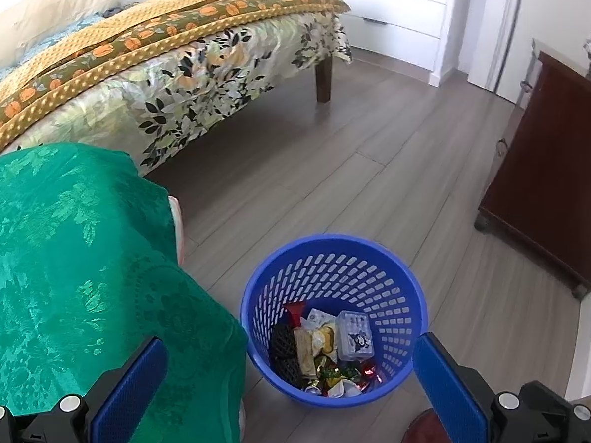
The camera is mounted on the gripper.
The distance between the lens and the bed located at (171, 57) is fifty-five centimetres.
Side to side, the width of the small box is about seven centimetres.
